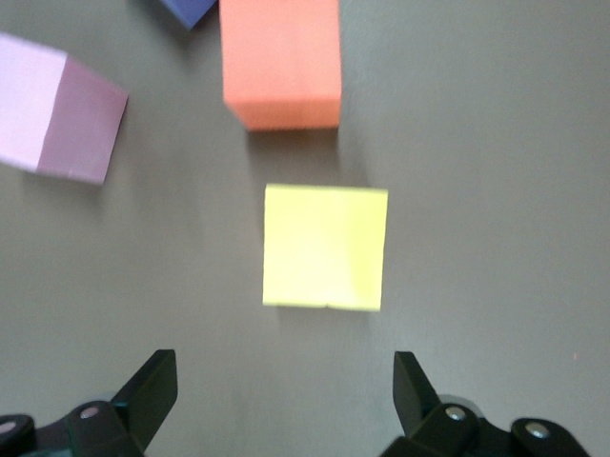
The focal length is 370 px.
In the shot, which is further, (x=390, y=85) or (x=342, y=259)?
(x=390, y=85)

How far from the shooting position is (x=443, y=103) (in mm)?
240

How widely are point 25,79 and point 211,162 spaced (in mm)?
106

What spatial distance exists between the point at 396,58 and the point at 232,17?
111 mm

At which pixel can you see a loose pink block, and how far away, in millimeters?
(57, 109), 194 millimeters

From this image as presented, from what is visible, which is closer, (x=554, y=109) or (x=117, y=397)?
(x=117, y=397)

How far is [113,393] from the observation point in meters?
0.264

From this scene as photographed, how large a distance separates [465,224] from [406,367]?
5.50 inches

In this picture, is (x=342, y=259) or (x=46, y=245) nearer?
(x=342, y=259)

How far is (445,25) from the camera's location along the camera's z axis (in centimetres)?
23.6

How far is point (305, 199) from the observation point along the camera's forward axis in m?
0.188

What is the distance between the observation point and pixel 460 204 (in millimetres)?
244

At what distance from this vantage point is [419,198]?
0.245 meters

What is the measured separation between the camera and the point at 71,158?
21.7 centimetres

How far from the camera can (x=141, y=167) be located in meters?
0.252

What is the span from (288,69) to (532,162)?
169mm

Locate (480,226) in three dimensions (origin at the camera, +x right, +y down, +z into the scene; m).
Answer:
(0.115, -0.004, 0.244)

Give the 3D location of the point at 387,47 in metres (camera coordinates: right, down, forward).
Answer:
(0.052, -0.121, 0.239)
